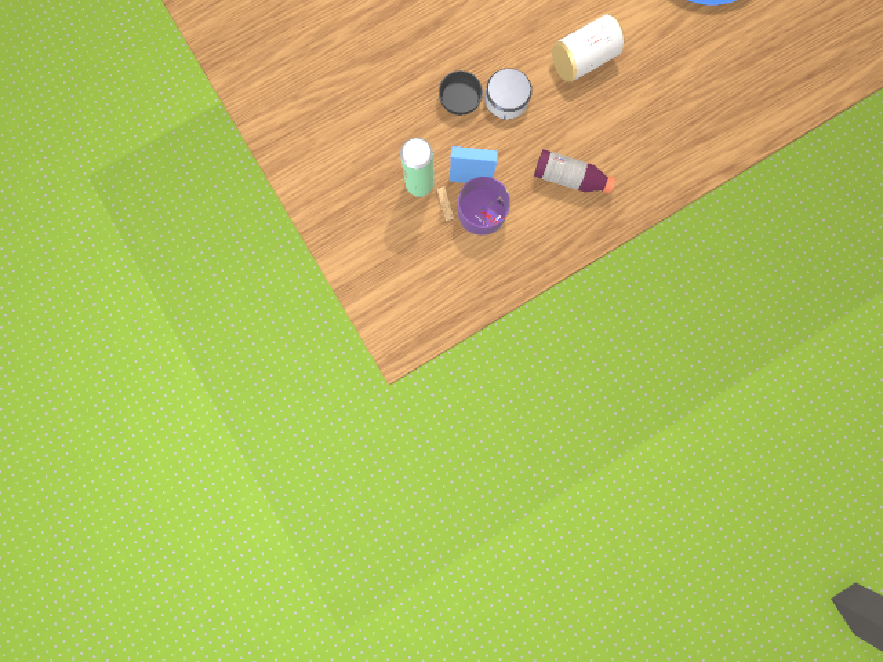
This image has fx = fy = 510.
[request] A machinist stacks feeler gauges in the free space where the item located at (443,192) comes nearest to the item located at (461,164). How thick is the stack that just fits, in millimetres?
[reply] 15
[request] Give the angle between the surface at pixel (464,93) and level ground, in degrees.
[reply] 0
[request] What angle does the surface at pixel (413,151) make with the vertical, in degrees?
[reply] 90
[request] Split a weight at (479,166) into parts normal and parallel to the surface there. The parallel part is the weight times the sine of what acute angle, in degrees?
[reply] 89
